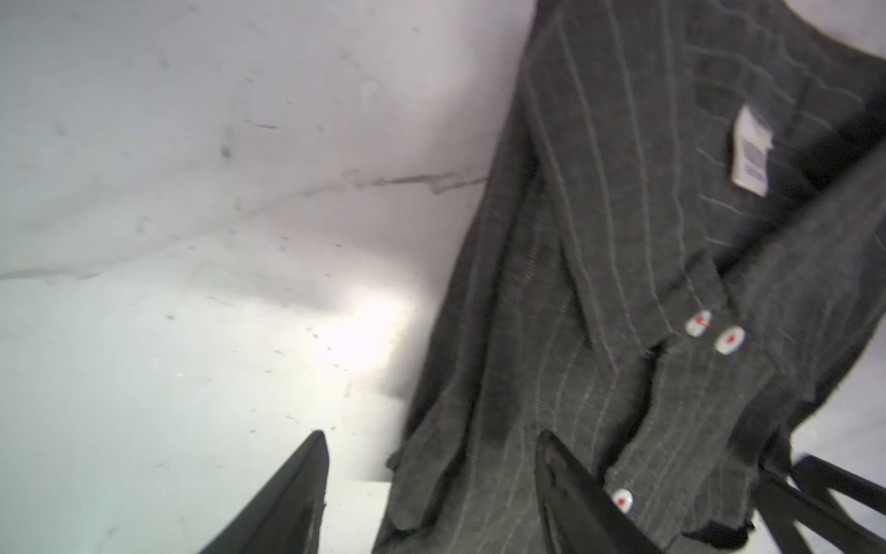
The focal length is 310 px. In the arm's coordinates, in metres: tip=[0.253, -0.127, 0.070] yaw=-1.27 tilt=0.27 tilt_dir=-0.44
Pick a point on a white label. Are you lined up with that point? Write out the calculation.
White label: at (752, 135)
Where the gripper would land: (411, 356)
Error right in the image ~ 0.115 m
Error up in the image ~ 0.089 m
Image right, in the arm's axes = (cos(yaw), sin(yaw)) = (cos(-1.27), sin(-1.27)) = (0.296, -0.955)
Image up, in the arm's axes = (-sin(yaw), cos(yaw)) = (0.955, 0.296)
Move = error right * image right + error up * image up = 0.115 * (0.296, -0.955) + 0.089 * (0.955, 0.296) = (0.119, -0.083) m
Goal = tip + move = (0.253, -0.127) + (0.119, -0.083) = (0.372, -0.210) m
Length of the move = sqrt(0.119**2 + (-0.083)**2) = 0.145 m
Lined up (within 0.02 m)? 0.145 >= 0.02, so no
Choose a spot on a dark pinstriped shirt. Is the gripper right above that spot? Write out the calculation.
Dark pinstriped shirt: at (619, 237)
Where the gripper would land: (411, 356)
Error right in the image ~ 0.062 m
Error up in the image ~ 0.058 m
Image right, in the arm's axes = (cos(yaw), sin(yaw)) = (cos(-1.27), sin(-1.27)) = (0.296, -0.955)
Image up, in the arm's axes = (-sin(yaw), cos(yaw)) = (0.955, 0.296)
Move = error right * image right + error up * image up = 0.062 * (0.296, -0.955) + 0.058 * (0.955, 0.296) = (0.074, -0.042) m
Goal = tip + move = (0.253, -0.127) + (0.074, -0.042) = (0.327, -0.169) m
Length of the move = sqrt(0.074**2 + (-0.042)**2) = 0.085 m
Lined up (within 0.02 m)? 0.085 >= 0.02, so no
